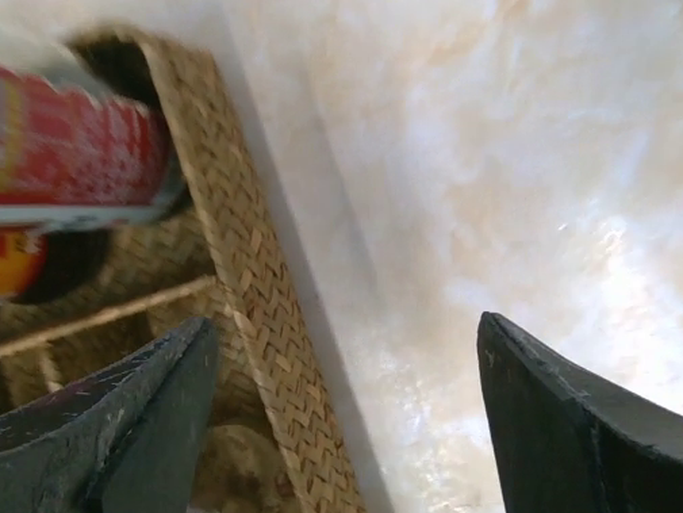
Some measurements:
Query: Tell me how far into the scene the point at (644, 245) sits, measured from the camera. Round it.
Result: 24 centimetres
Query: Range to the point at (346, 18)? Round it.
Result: 26 centimetres
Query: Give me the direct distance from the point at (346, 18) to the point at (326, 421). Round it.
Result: 18 centimetres
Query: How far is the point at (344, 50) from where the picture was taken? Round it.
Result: 26 centimetres
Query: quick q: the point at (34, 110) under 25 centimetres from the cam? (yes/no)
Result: Yes
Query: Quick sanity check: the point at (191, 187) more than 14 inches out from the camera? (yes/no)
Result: No
